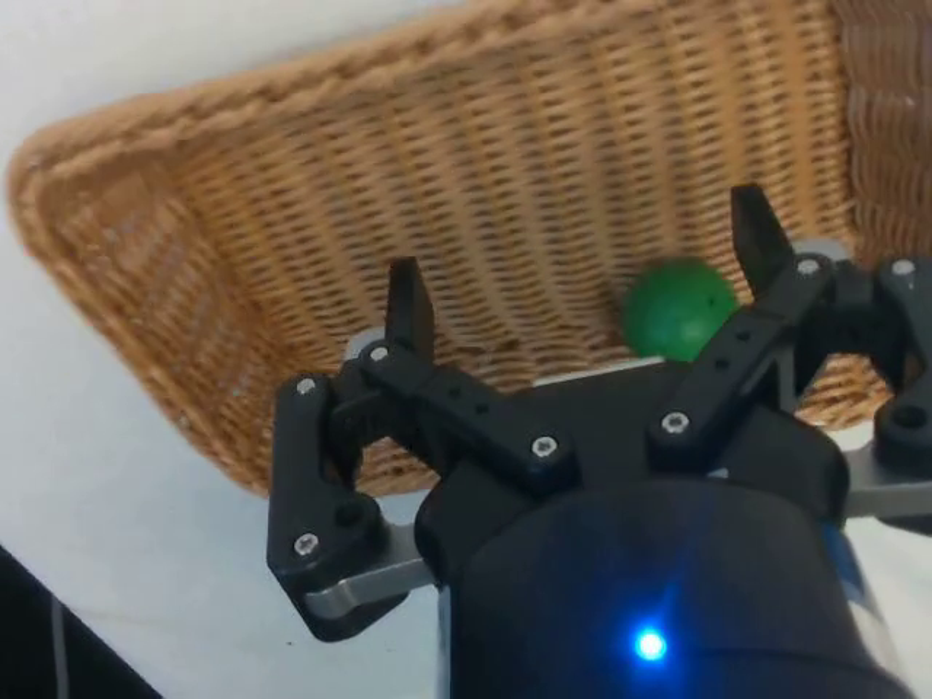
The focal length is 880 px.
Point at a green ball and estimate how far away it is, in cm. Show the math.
Location: (677, 305)
Opposite edges: (637, 353), (708, 267)
Apparent span = √((708 − 637)² + (353 − 267)²) = 112 px
Actual span ≈ 4.1 cm
Depth = focal length × actual span ÷ apparent span = 880 × 4.1 ÷ 112 = 32.2 cm
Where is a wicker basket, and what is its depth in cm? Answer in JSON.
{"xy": [535, 146], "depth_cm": 31.6}
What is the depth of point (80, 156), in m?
0.269
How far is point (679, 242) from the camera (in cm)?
34.1
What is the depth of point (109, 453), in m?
0.461
